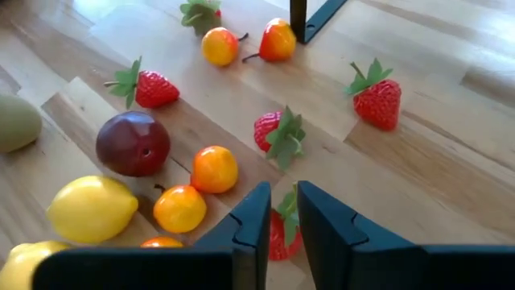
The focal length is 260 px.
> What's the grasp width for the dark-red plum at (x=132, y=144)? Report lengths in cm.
4.5 cm.
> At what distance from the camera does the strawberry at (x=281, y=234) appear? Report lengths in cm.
14.5 cm.
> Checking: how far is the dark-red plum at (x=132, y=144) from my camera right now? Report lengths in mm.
170 mm.
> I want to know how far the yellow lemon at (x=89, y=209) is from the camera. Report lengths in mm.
158 mm.
